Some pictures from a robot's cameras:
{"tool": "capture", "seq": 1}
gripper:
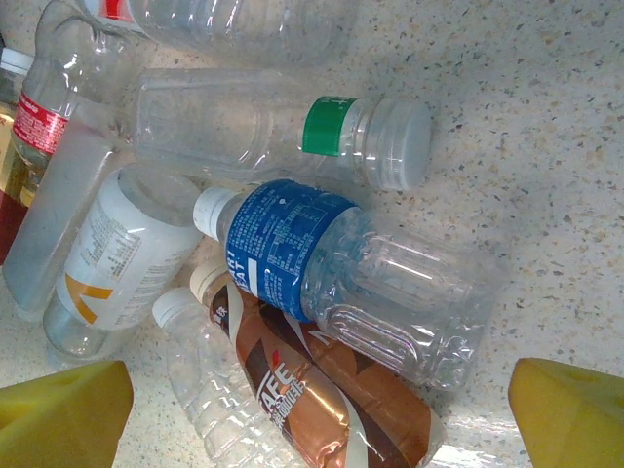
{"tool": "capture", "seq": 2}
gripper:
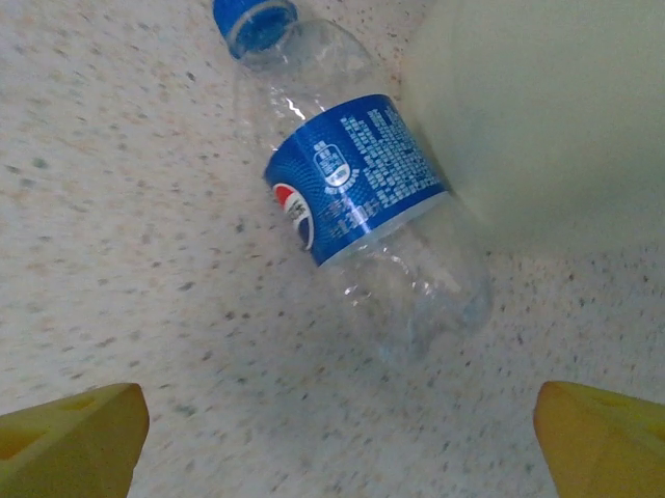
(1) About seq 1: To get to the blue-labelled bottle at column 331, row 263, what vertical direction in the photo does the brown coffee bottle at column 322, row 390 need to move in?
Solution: Up
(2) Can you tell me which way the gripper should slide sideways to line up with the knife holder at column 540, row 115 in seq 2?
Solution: Right
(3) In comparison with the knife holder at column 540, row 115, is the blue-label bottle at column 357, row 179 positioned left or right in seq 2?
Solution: Left
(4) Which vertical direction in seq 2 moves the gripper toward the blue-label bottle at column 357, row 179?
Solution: Up
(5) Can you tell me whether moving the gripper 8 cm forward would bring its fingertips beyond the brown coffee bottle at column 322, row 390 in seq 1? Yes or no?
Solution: Yes
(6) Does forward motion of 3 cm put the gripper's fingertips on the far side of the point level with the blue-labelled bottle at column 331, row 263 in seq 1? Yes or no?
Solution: No
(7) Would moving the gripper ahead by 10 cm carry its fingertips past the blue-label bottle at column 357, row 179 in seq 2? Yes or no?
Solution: Yes
